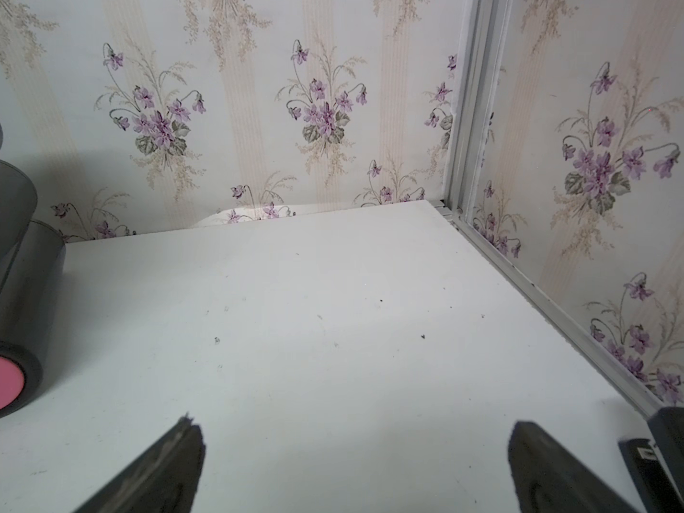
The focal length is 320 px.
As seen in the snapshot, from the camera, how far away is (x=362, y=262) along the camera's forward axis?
0.377 meters

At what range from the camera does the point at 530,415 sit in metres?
0.224

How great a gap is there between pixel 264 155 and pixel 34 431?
0.379 m

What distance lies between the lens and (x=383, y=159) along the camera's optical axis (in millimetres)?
535

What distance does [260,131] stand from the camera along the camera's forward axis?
47.5cm

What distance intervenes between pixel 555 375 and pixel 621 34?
0.294m

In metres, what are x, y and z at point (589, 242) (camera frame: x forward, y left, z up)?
(0.333, -0.261, 0.014)

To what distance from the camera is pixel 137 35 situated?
1.284 feet

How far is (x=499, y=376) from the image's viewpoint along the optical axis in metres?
0.250

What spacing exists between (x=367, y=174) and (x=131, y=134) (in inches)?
13.42

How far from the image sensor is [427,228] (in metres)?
0.438

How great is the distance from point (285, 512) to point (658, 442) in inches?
8.18

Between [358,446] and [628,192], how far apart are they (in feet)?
1.038

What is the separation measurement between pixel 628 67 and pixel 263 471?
0.425 m

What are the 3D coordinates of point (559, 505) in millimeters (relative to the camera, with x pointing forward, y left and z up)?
(77, -52, -56)

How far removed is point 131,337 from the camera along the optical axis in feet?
0.956

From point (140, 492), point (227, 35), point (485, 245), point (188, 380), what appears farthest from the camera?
point (485, 245)

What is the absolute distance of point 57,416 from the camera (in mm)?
233

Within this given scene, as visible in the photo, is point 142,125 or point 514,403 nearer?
point 514,403

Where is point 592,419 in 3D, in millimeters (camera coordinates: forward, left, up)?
(219, -174, -105)

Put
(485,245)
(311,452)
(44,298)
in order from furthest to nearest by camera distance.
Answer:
(485,245), (44,298), (311,452)

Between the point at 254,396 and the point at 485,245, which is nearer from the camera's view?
the point at 254,396

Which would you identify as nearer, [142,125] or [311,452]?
[311,452]
